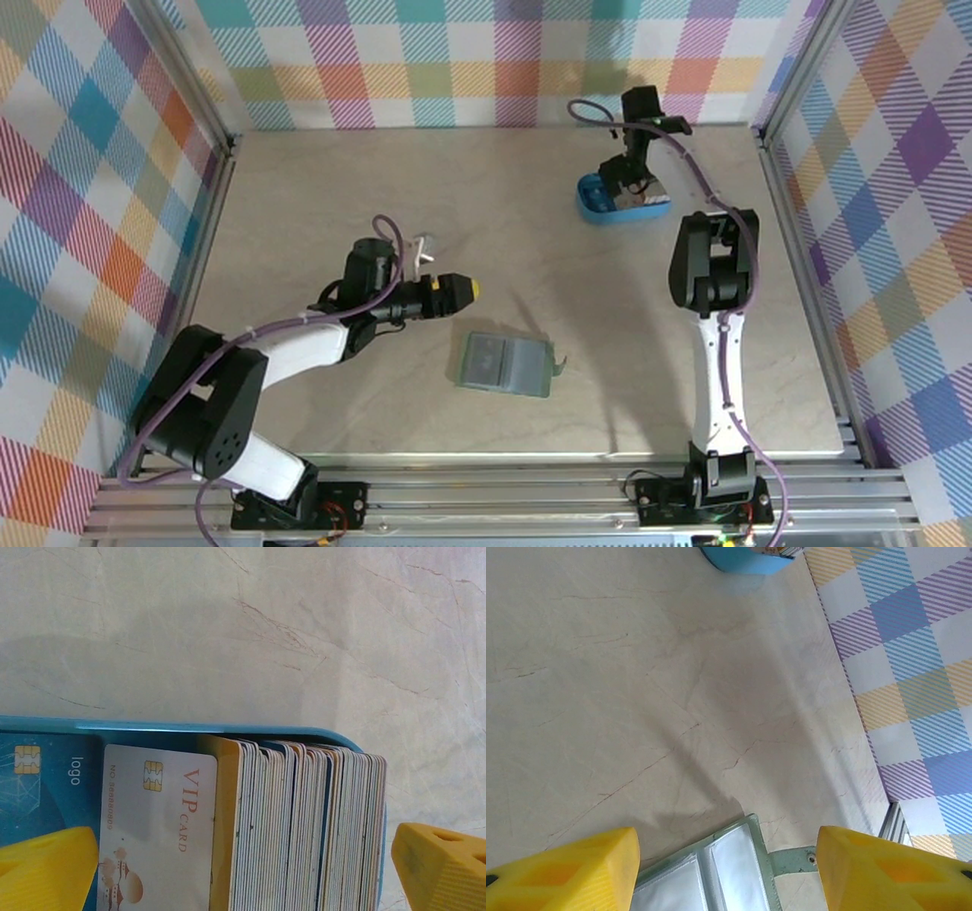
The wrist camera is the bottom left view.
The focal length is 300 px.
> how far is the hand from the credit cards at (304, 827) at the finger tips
The gap is 1.9 cm.
